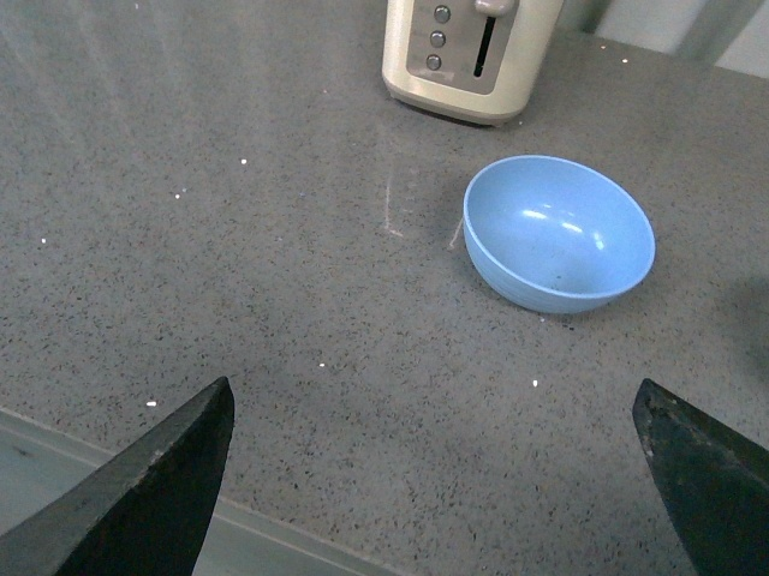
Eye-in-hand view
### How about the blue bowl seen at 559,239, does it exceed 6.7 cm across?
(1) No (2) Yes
2

